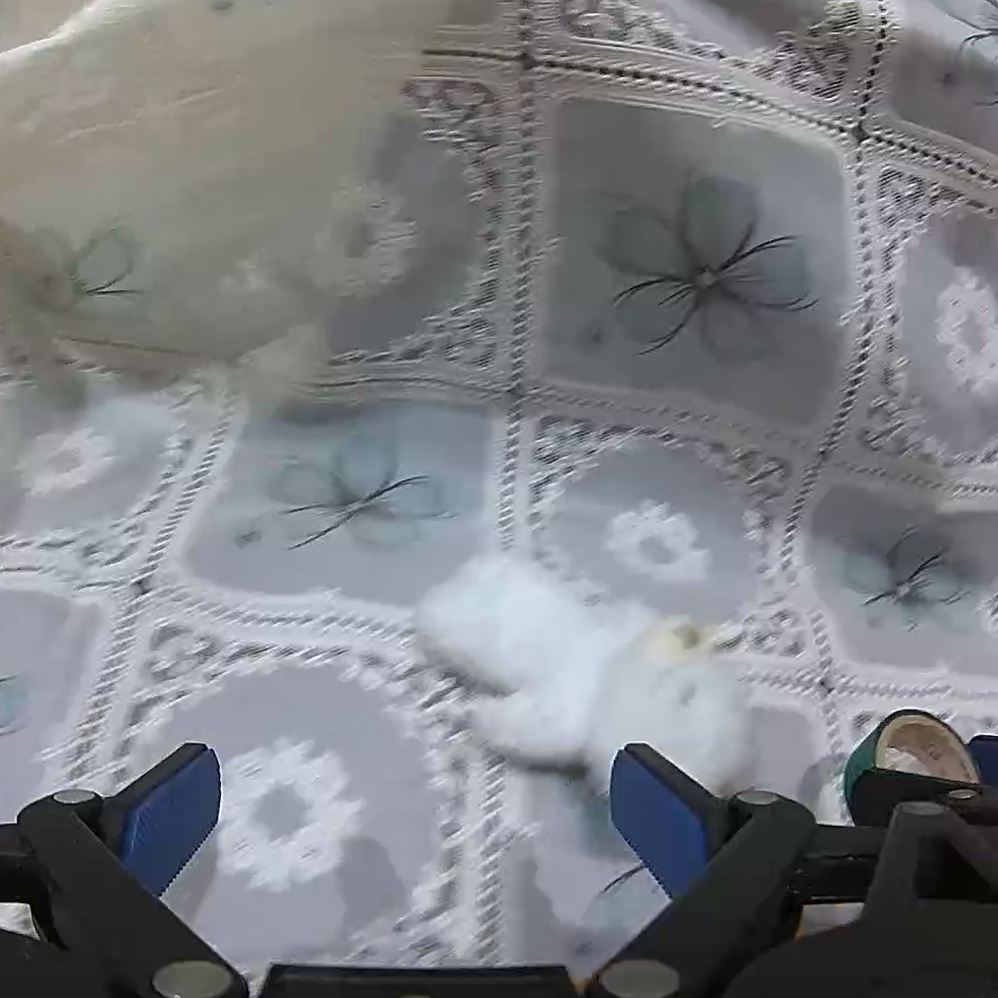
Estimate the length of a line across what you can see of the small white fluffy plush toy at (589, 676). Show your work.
Real size ≈ 4.8 cm
Edges: (556, 765), (616, 607)
Apparent size = √((616 − 556)² + (765 − 607)²) = 169 px
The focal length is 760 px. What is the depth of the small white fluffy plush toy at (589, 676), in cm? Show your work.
Depth = focal length × real size ÷ apparent size = 760 × 4.8 ÷ 169 = 21.6 cm
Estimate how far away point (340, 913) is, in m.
0.18
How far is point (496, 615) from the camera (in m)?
0.22
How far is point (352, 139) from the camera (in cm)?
21.7
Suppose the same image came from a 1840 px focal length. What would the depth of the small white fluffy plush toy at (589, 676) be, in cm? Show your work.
Depth = focal length × real size ÷ apparent size = 1840 × 4.8 ÷ 169 = 52.3 cm
